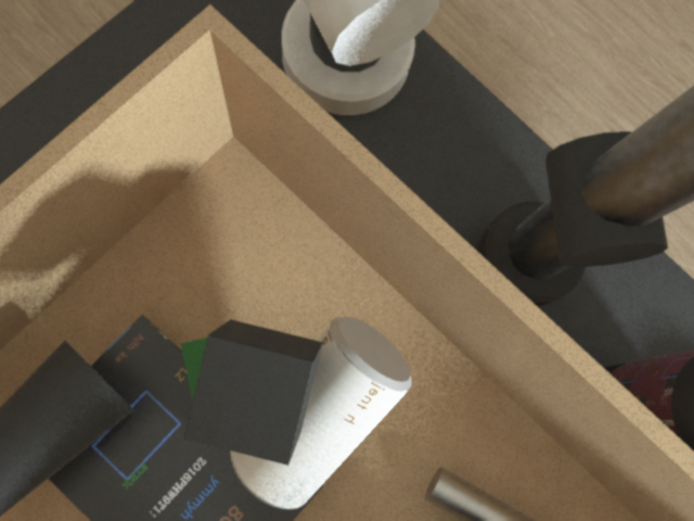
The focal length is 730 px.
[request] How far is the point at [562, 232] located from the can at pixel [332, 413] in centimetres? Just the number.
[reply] 17.6
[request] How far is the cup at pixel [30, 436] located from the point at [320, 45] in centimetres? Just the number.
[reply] 34.6
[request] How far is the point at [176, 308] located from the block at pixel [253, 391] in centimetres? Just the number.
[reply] 19.3
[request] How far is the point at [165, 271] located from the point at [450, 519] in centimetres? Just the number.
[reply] 28.9
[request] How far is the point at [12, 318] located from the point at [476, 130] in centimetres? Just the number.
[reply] 39.4
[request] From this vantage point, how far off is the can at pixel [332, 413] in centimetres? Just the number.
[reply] 44.9
